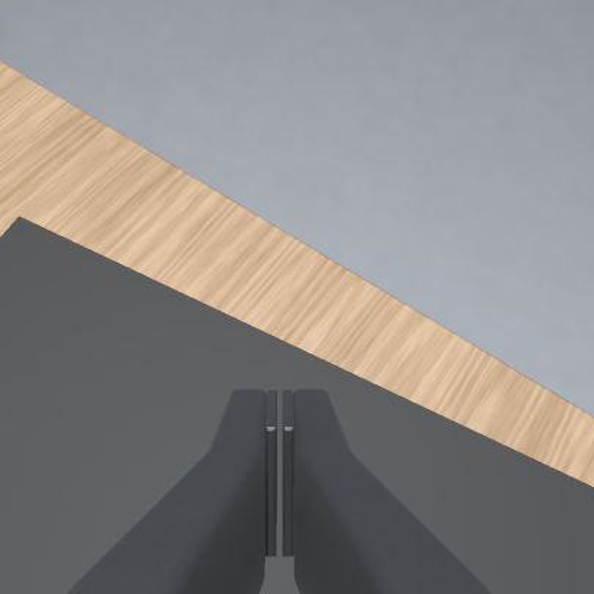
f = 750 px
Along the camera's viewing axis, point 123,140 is 35.9 centimeters out.
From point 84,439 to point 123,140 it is 15.1 centimeters.
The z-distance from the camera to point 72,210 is 33.5 centimeters.
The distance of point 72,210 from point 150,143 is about 127.0 centimeters.
